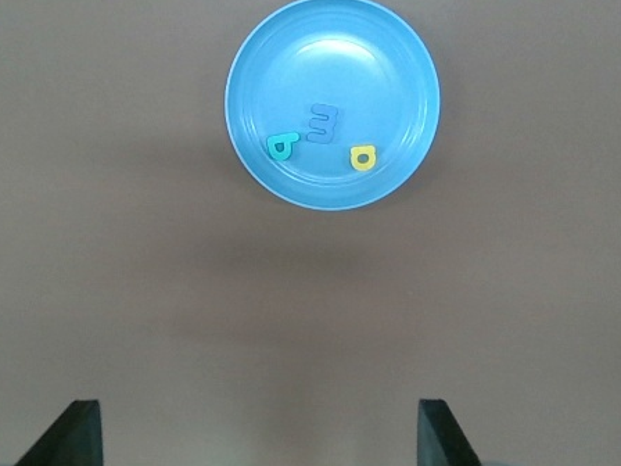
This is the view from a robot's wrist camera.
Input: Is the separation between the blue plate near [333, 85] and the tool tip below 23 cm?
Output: no
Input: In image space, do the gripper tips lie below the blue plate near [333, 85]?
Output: yes
